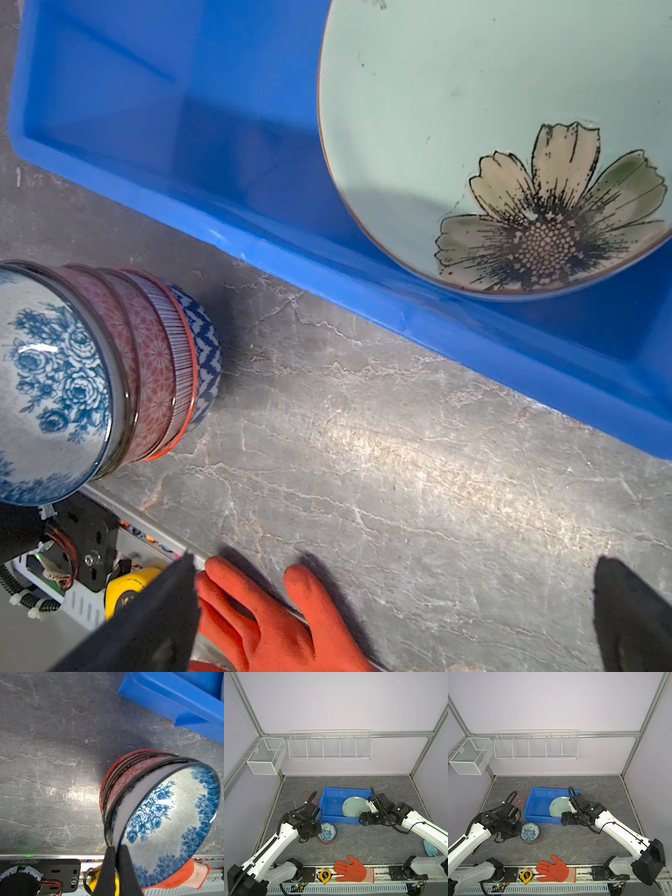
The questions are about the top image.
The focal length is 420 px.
Q: How much up-down offset separates the mint green flower plate located at (537,109) from the TCP's approach line in the tool frame, in inches? No need to be exact. Digits only. Positive means down.
A: -4
Q: How much up-down offset separates the blue plastic bin located at (176,109) from the TCP's approach line in the tool frame, in inches? No need to be exact. Digits only. Use signs: + is down.
A: -4
Q: How far ahead of the fingertips, along the approach axis, is the mint green flower plate located at (537,109), in inches? No need to be exact. Digits only.
A: 6
Q: The blue plastic bin located at (176,109) sideways from the fingers: how far, in inches? No need to be exact. Digits only. Use signs: + is right.
A: -6
Q: Tell me how far into the scene the blue floral bowl located at (18,375) sits, measured from the camera. In inches, please. No need to be exact. Digits only.
A: 10
Q: Depth of the blue plastic bin located at (176,109) from the viewer, in inches? No need to be exact. Digits only.
A: 12
